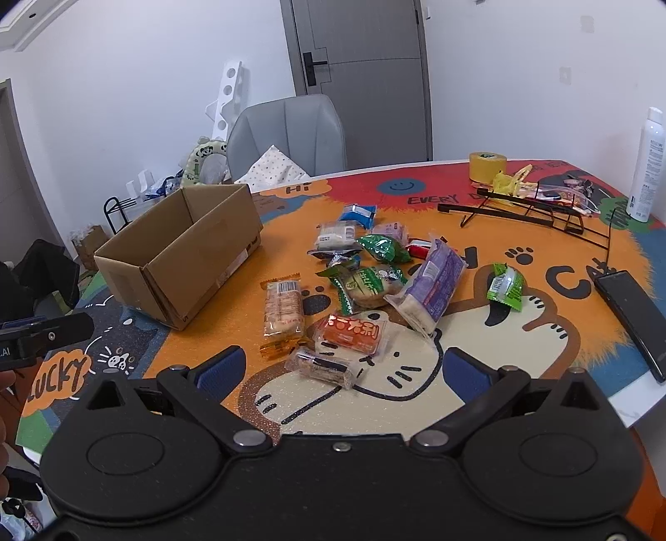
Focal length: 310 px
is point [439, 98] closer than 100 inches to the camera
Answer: Yep
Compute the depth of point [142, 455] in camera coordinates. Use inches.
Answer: About 1.7 inches
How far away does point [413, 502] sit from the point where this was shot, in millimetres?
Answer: About 40 millimetres
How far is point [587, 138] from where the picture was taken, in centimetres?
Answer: About 61.4 centimetres
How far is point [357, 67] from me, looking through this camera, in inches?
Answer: About 67.1 inches
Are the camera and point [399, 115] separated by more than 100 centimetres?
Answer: Yep
